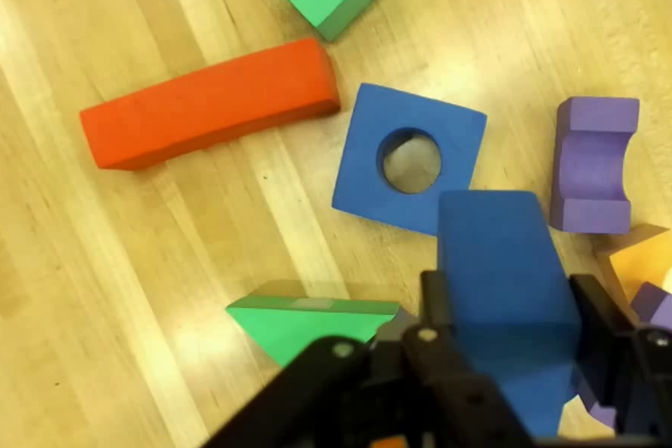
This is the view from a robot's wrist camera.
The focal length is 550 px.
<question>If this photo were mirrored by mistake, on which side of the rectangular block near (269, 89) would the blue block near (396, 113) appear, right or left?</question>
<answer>Left</answer>
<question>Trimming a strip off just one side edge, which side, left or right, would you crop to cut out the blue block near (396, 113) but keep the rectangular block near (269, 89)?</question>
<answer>Right</answer>
